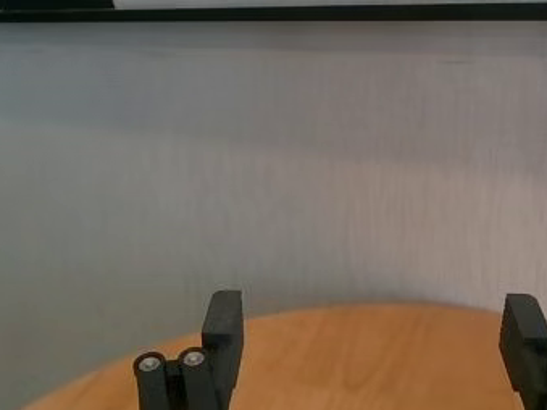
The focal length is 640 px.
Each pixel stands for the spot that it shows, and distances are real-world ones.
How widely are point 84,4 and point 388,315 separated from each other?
412mm

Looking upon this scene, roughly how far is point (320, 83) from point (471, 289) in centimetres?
21.1

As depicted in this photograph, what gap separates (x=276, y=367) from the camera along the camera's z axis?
49.0cm

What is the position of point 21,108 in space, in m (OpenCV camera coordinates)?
(-0.297, -0.115, 0.774)

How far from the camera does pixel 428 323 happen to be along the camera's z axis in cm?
51.1

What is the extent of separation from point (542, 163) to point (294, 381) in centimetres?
23.7

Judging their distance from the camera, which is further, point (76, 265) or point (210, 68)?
point (76, 265)

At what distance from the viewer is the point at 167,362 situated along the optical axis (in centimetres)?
14.6

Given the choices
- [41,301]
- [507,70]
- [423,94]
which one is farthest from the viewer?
[41,301]

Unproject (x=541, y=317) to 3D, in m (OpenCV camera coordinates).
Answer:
(0.066, 0.028, 0.154)

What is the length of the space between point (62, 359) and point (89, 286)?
0.576 feet

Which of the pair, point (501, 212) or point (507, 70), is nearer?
point (507, 70)

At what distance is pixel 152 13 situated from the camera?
560 mm

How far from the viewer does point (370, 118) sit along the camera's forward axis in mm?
507

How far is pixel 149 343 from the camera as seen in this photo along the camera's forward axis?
0.811 meters

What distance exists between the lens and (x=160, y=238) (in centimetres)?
72.0

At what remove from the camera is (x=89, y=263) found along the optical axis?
81.8 cm

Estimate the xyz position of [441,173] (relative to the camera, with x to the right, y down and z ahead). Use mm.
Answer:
(132, -25, 490)

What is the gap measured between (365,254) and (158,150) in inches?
9.61

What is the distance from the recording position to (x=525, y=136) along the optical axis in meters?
0.440

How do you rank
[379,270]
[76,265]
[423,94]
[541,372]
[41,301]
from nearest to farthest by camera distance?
[541,372]
[423,94]
[379,270]
[76,265]
[41,301]

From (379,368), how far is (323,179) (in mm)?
170
